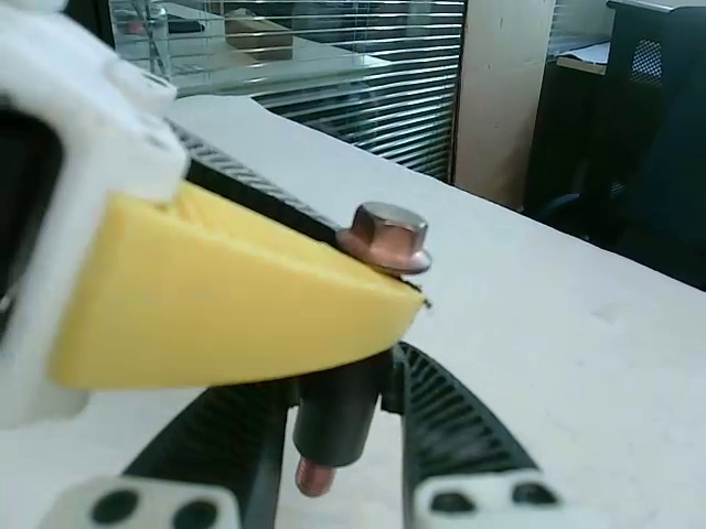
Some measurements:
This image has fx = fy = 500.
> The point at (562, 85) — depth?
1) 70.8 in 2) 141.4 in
1
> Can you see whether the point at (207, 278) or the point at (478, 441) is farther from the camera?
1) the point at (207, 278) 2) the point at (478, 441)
2
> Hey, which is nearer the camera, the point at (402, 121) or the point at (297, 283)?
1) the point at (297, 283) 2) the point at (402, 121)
1
